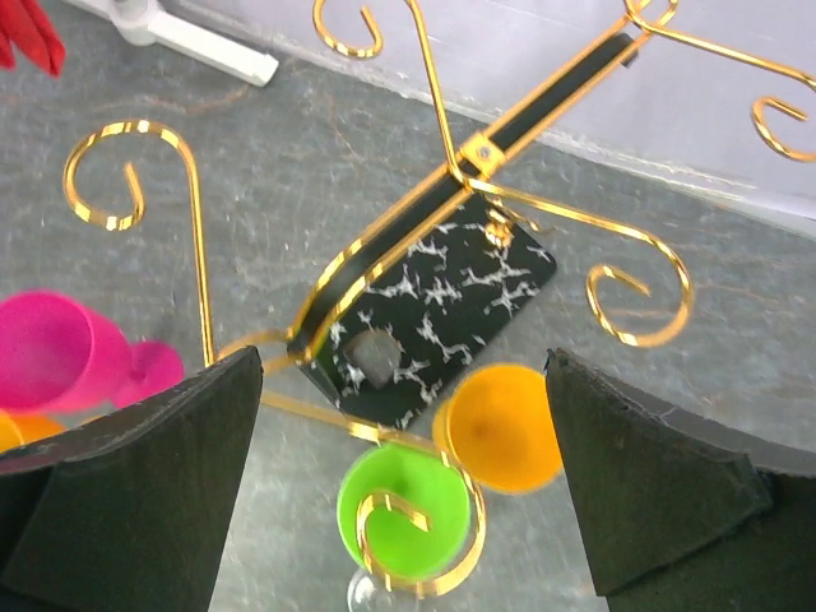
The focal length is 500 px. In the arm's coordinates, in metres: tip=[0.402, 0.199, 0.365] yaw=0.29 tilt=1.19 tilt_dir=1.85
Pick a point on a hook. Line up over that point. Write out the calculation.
Hook: at (655, 28)
Spot straight below the gripper: (391, 431)
Gap right in the picture ≈ 0.141 m
Gap up in the picture ≈ 0.199 m
Picture right, in the arm's axes = (cos(yaw), sin(yaw)) = (cos(0.29), sin(0.29)) = (0.958, 0.286)
Picture up, in the arm's axes = (-sin(yaw), cos(yaw)) = (-0.286, 0.958)
Move = gap right × picture right + gap up × picture up = 0.141 × (0.958, 0.286) + 0.199 × (-0.286, 0.958) = (0.078, 0.231) m
Goal = tip + move = (0.402, 0.199) + (0.078, 0.231) = (0.480, 0.430) m
Distance to move = √(0.078² + 0.231²) = 0.244 m
Already lined up (within 0.02 m)? 0.244 ≥ 0.02, so no
